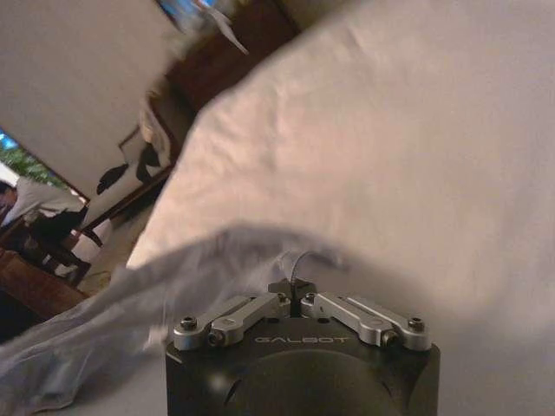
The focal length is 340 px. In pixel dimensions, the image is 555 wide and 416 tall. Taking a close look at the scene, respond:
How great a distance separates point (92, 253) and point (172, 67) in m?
2.36

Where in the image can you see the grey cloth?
[174, 277]

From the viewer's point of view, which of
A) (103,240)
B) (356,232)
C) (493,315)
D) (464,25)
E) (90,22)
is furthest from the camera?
(103,240)

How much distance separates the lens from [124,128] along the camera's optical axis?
3.87m

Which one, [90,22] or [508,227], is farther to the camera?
[90,22]

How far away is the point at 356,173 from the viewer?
530 mm

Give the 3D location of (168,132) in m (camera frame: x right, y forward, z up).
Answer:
(-0.948, 3.068, 0.710)

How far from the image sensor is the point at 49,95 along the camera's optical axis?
365.9 centimetres

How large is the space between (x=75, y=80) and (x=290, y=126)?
365.6 centimetres

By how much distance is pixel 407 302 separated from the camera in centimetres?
33.2

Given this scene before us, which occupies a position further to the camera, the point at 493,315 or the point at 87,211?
the point at 87,211

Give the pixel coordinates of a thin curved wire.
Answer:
(297, 263)

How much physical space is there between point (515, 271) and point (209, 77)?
3097 mm

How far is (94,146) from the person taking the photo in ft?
13.15

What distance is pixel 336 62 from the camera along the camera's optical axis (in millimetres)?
980

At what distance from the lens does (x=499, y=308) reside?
0.911ft

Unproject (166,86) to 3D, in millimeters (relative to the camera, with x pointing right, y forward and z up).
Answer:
(-957, 3039, 1119)

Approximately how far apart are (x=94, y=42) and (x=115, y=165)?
140.1cm

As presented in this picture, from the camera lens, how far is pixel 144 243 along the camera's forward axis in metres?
0.87
